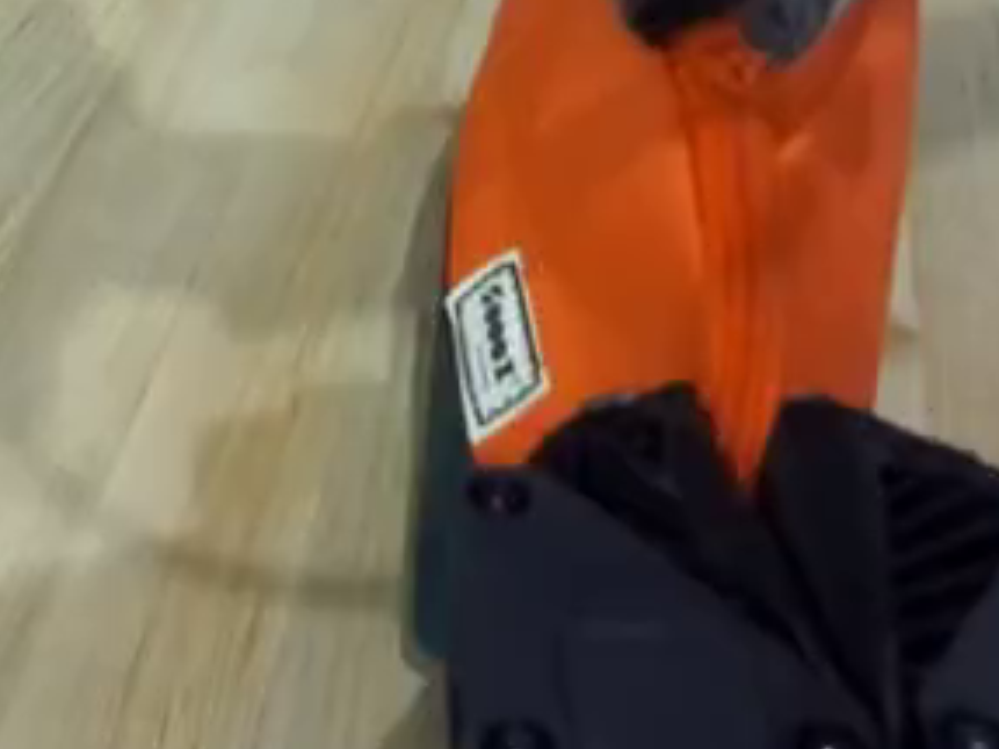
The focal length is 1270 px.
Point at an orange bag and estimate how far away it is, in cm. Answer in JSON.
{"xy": [659, 207], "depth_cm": 22.5}
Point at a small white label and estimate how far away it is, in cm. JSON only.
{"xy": [502, 346], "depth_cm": 24.5}
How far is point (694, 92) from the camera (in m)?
0.221
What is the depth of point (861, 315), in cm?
23.3
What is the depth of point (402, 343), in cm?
30.5
